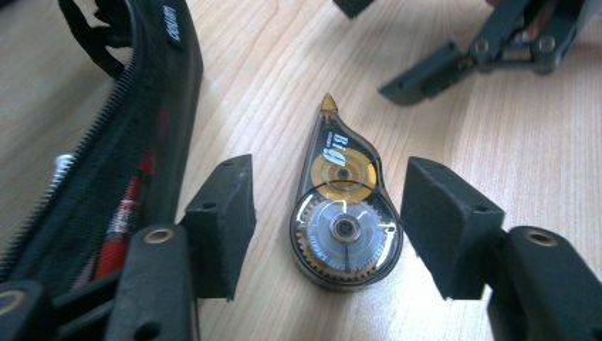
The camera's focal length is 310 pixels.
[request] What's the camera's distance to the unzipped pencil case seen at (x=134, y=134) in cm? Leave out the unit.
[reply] 8.1
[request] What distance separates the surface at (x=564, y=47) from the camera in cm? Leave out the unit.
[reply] 11.8
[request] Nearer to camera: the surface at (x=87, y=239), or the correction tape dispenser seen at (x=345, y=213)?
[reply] surface at (x=87, y=239)
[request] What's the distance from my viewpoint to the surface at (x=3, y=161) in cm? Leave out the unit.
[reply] 16.2
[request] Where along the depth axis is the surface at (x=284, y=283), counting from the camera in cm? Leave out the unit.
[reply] 13.5
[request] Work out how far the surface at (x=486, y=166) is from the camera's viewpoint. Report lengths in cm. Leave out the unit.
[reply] 16.5
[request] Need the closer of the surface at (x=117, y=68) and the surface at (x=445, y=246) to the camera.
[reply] surface at (x=445, y=246)
